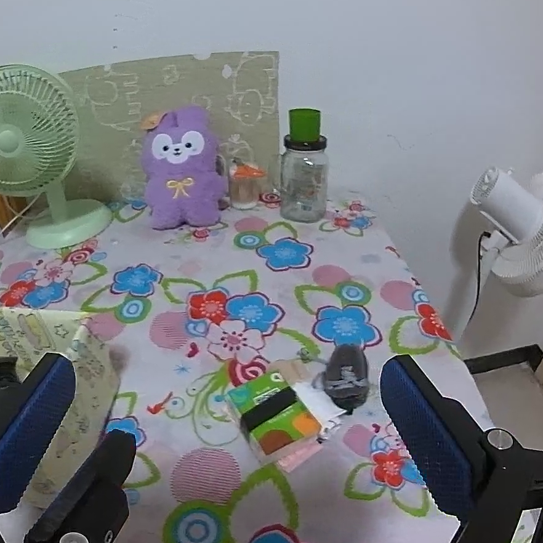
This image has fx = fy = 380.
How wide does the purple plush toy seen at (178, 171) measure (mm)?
133
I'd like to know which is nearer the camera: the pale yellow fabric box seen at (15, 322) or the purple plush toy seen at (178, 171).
pale yellow fabric box
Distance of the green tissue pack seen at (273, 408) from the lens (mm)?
294
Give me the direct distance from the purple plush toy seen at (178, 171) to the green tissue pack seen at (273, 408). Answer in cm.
44.0
